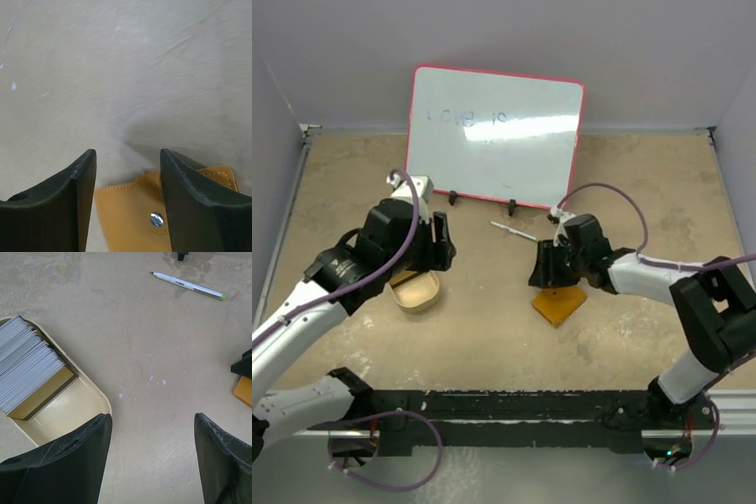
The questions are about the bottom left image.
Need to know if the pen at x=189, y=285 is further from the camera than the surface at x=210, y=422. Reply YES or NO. YES
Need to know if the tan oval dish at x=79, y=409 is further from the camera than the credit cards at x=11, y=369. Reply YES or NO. YES
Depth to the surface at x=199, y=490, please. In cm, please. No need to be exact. 35 cm
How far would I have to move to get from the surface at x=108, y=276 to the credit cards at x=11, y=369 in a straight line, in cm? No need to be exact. 19 cm
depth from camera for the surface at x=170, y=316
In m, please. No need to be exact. 0.36 m
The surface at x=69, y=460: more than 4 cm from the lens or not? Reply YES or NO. YES
